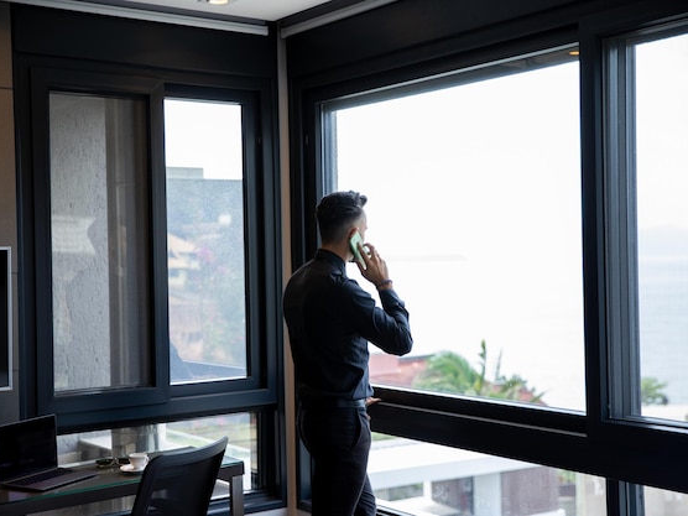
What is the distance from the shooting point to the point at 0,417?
383cm

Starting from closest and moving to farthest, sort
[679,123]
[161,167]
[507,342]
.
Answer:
[679,123], [507,342], [161,167]

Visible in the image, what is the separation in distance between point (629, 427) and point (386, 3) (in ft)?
6.57

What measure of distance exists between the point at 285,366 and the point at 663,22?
2453 millimetres

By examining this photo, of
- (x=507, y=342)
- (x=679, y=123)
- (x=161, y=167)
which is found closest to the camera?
(x=679, y=123)

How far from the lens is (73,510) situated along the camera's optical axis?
408 cm

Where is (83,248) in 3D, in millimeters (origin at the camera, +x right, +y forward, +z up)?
(-1131, 4178, 43)

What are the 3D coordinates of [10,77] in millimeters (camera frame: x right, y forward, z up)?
(-1358, 3918, 736)

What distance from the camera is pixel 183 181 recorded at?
4444 mm

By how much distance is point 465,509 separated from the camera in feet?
12.6

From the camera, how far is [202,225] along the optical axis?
450 cm

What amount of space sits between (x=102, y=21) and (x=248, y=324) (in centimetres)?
153

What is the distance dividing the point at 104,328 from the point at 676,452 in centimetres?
245

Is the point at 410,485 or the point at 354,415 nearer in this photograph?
the point at 354,415

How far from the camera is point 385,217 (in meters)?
4.23

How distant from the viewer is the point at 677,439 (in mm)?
2929

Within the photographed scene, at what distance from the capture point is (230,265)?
459cm

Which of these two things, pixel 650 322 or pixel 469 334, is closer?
pixel 650 322

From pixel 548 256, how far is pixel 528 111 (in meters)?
0.54

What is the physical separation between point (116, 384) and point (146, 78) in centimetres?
136

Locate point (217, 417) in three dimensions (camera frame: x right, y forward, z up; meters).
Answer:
(-0.60, 4.53, -0.75)

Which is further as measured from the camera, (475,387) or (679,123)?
(475,387)

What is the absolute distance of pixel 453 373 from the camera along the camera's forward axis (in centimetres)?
386
